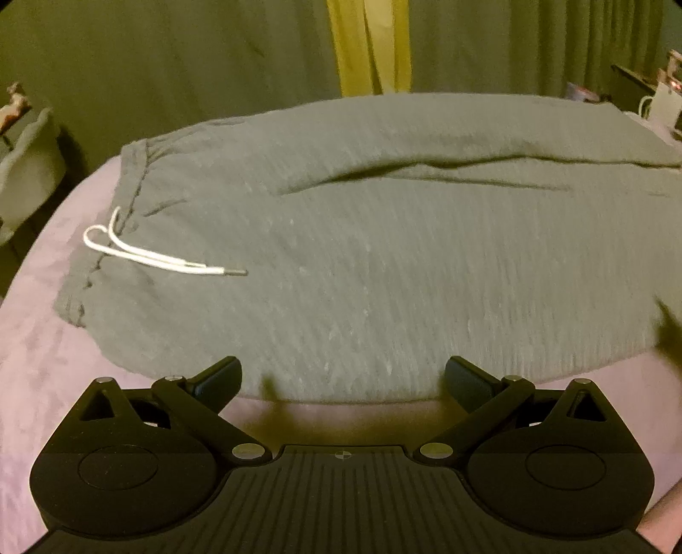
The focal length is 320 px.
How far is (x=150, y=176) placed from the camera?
0.365 m

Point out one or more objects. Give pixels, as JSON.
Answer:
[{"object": "pinkish-purple bed", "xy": [47, 362]}]

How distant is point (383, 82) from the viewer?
3.204 ft

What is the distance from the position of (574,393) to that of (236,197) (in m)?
0.314

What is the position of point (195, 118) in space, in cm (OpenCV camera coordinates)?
(-53.9, -58.7, 98.5)

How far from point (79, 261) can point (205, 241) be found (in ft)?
0.561

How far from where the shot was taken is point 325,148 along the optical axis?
31.4 centimetres

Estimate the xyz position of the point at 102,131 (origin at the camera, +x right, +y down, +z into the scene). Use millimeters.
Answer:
(-976, -601, 930)

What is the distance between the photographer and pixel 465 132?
0.315m

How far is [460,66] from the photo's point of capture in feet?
3.065

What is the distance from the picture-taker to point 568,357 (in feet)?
0.574

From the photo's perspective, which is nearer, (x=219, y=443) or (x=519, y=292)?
(x=219, y=443)

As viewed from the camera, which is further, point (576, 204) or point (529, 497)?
point (576, 204)

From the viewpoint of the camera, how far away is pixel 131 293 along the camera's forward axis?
0.795ft

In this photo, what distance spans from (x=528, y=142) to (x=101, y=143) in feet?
4.740

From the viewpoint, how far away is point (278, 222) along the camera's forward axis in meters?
0.276

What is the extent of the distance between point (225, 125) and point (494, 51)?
107.4 centimetres

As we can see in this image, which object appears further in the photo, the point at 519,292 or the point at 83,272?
the point at 83,272
